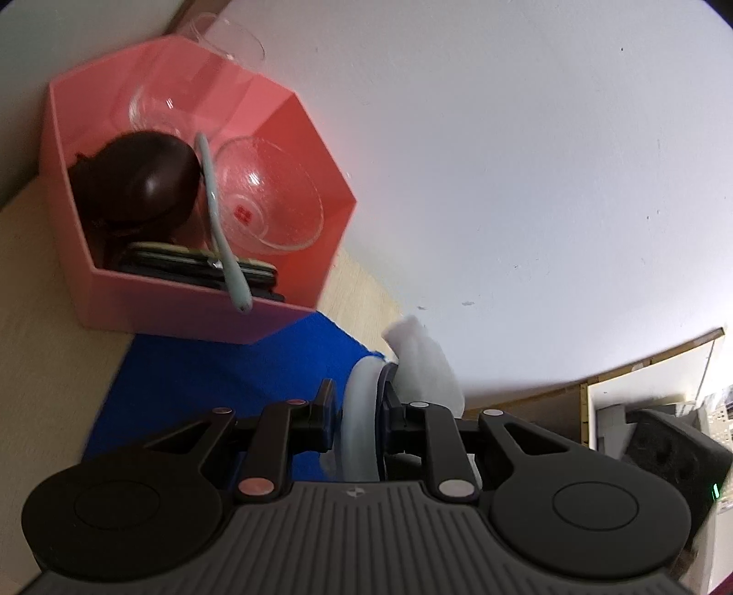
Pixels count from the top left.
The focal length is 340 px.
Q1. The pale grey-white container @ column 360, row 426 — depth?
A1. I'd say 4.5 in.

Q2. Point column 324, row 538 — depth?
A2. I'd say 1.9 in.

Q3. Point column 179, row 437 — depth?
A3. I'd say 3.0 in.

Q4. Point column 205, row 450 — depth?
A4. I'd say 2.8 in.

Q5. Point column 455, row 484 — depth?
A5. I'd say 2.4 in.

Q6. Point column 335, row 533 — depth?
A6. I'd say 1.9 in.

